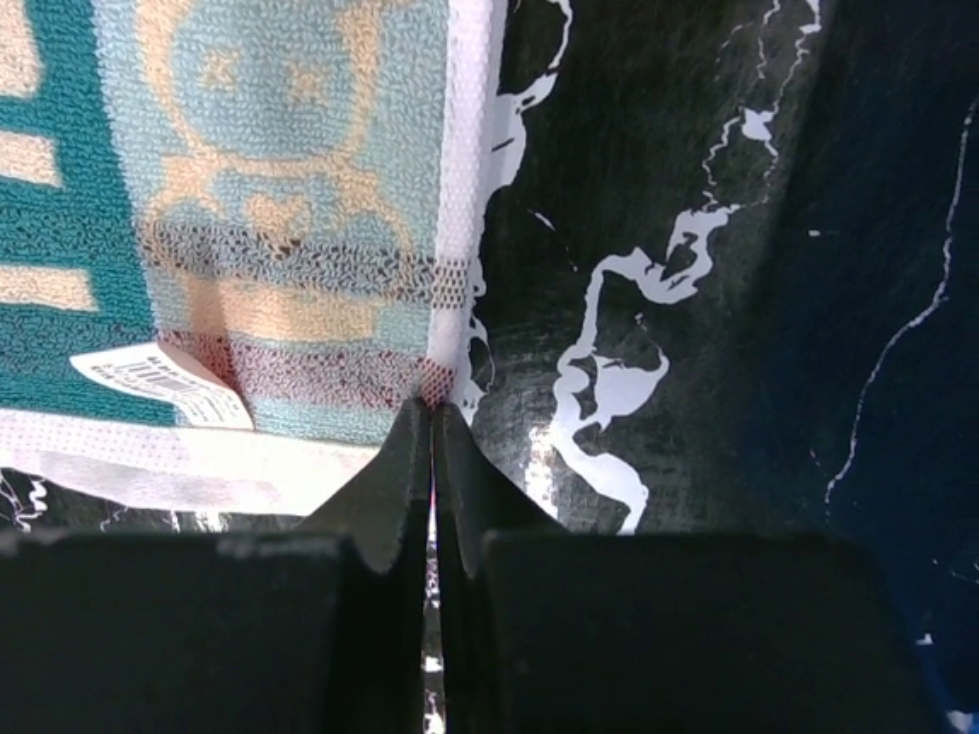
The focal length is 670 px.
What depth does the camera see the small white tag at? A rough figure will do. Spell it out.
six inches
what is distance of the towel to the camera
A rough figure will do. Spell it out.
five inches
